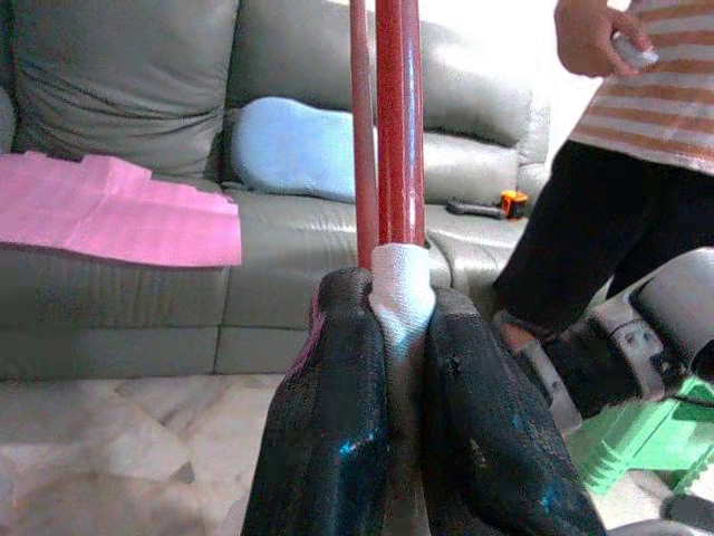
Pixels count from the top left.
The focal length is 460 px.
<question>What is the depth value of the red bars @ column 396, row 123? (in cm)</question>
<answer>9.1 cm</answer>
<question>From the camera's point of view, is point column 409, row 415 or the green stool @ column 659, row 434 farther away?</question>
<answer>the green stool @ column 659, row 434</answer>
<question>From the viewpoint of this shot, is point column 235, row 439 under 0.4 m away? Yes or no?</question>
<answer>no</answer>
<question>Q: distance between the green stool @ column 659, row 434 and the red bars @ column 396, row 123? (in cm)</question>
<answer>128.0 cm</answer>
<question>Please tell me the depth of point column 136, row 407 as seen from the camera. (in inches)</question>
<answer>41.2 in</answer>
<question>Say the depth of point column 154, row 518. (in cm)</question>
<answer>86.5 cm</answer>
